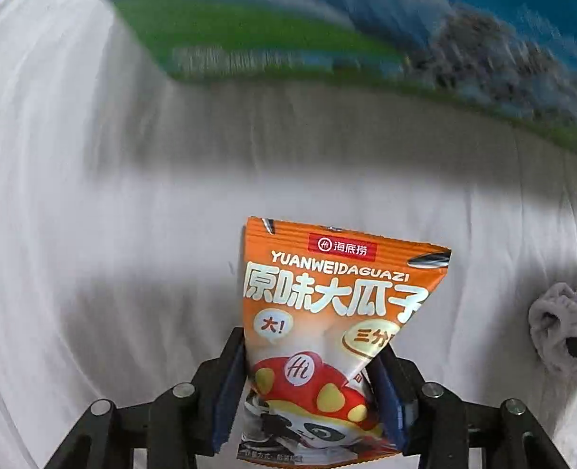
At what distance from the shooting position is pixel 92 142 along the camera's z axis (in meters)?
0.139

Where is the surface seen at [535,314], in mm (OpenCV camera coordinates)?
(167, 51, 136)

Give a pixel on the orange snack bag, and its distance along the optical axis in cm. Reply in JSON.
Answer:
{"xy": [331, 338], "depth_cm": 8.5}

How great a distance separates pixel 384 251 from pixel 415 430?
0.057m

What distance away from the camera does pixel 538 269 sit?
144 millimetres

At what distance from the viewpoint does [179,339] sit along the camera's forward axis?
0.450ft

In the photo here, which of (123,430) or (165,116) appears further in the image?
(165,116)

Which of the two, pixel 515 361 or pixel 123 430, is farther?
pixel 515 361

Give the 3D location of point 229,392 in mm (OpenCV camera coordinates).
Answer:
(-19, 47, 76)

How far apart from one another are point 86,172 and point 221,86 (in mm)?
93

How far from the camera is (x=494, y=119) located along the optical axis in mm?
147

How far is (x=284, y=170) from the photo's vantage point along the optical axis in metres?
0.141

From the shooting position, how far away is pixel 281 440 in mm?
81

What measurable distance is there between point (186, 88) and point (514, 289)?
0.773ft

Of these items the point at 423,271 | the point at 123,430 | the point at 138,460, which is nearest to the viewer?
the point at 123,430

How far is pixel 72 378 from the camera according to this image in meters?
0.133

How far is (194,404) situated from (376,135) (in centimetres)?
14.5

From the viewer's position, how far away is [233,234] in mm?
140
